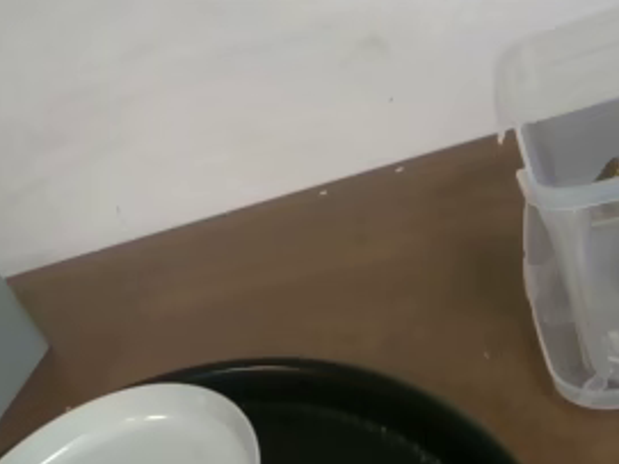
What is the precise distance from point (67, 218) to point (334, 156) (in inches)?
10.40

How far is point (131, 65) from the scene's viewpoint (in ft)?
2.008

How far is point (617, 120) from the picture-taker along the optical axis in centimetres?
43.3

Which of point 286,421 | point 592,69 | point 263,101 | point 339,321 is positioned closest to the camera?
point 286,421

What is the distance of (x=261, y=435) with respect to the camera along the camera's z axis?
381 millimetres

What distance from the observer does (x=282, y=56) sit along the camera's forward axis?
596mm

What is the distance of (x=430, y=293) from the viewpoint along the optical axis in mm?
450

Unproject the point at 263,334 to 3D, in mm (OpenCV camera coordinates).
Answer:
(-30, 66, 472)

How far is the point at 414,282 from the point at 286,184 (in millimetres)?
216

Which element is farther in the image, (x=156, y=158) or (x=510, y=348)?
(x=156, y=158)

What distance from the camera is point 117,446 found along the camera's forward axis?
405mm

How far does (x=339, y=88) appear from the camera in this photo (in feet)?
1.988

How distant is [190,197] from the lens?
26.35 inches

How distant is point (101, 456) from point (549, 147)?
28.8cm

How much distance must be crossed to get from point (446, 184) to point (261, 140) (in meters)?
0.160

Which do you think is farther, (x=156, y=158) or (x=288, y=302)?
(x=156, y=158)

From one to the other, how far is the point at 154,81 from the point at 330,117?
148mm

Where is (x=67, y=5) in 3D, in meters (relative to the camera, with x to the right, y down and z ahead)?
(-0.196, -0.184, 0.592)

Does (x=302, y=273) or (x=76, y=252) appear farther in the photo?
(x=76, y=252)

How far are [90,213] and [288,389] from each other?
0.368 metres

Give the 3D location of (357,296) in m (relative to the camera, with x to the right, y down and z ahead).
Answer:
(0.028, 0.041, 0.476)

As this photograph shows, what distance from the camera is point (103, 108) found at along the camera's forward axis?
63.3 centimetres

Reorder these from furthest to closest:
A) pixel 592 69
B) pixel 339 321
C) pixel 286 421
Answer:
1. pixel 339 321
2. pixel 592 69
3. pixel 286 421
